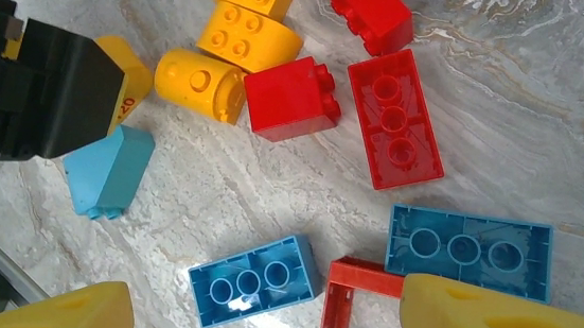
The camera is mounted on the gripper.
- hand lateral shift for the studded blue brick near x=496, y=254: 10 centimetres right
- remaining stroke from the gripper tips to the studded blue brick near x=496, y=254: 7 centimetres
